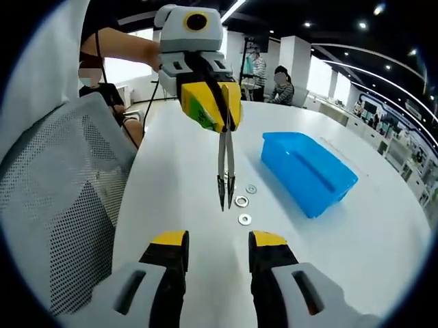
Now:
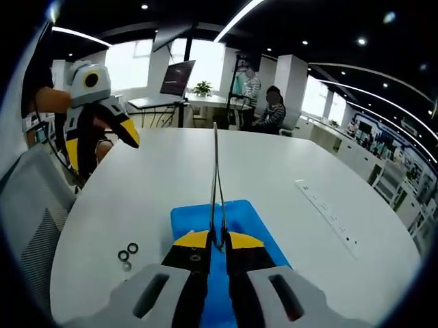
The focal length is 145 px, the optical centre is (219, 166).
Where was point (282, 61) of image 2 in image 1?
[285, 42]
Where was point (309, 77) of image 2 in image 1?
[313, 57]
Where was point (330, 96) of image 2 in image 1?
[335, 76]
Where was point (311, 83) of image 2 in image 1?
[315, 63]
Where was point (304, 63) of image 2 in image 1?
[307, 44]
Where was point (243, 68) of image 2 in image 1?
[251, 50]
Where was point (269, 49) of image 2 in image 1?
[271, 31]
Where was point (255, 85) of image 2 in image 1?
[261, 64]
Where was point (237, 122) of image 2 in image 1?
hidden
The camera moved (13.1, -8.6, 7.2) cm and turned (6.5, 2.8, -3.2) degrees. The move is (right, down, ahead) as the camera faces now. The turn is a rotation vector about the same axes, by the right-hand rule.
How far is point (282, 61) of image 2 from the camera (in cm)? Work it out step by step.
Match in image 1: (285, 42)
Lens distortion: too large to triangulate
Depth by eye: about 320.2 cm
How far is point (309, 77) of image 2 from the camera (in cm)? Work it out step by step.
Match in image 1: (313, 57)
Lens distortion: too large to triangulate
Depth by eye: about 351.7 cm
